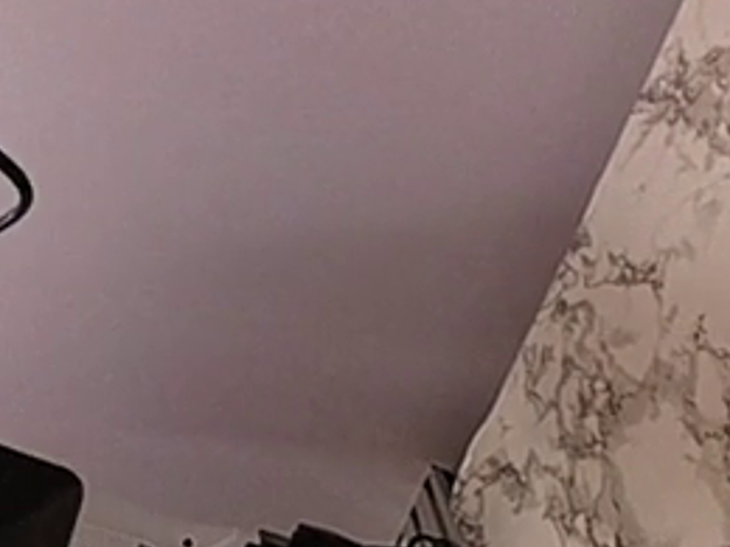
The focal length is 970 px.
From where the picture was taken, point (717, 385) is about 43 centimetres away.
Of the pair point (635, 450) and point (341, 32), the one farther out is point (341, 32).
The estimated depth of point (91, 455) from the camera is 78 centimetres.
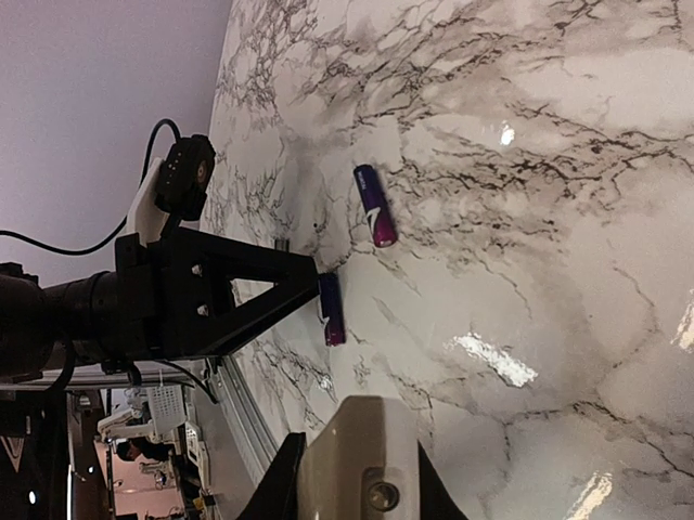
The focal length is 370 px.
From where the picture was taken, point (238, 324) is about 18 centimetres away.
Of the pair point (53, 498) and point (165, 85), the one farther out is point (53, 498).
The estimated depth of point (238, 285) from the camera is 41 centimetres.
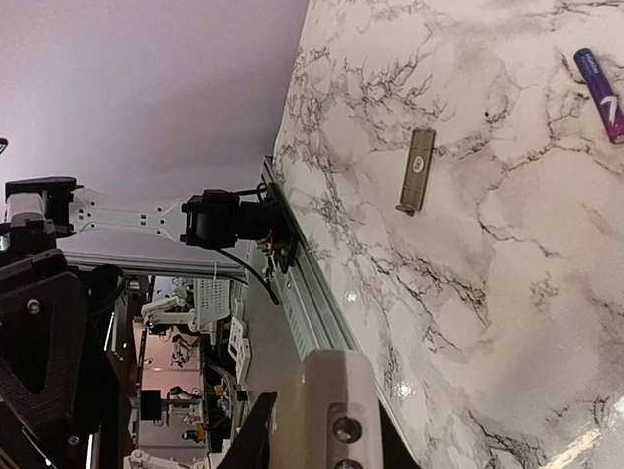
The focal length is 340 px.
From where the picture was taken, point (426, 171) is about 22 centimetres away.
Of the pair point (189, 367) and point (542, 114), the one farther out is point (189, 367).
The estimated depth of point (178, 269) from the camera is 78 centimetres.
